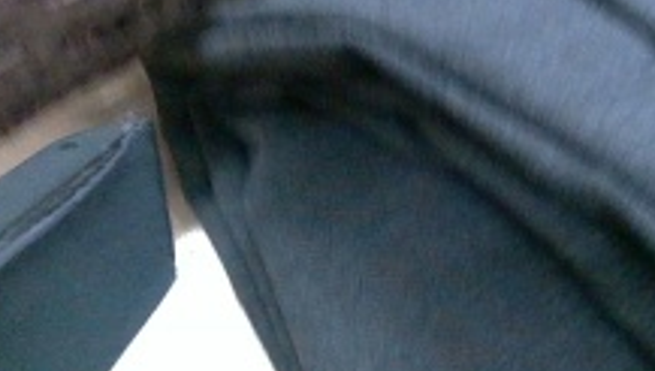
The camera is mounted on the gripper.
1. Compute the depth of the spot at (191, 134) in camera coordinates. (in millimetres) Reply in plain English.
Seen from the camera, the spot at (191, 134) lies at a depth of 131 mm.
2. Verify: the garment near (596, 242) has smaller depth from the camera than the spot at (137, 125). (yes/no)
No.
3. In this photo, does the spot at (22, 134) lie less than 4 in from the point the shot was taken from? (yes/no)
No.
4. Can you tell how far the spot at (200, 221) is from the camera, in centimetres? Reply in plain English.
The camera sees the spot at (200, 221) at a depth of 12.9 cm.
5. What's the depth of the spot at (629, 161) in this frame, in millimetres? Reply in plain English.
Relative to the camera, the spot at (629, 161) sits at a depth of 120 mm.
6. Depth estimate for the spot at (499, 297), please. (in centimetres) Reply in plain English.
Along the camera's viewing axis, the spot at (499, 297) is 11.1 cm out.
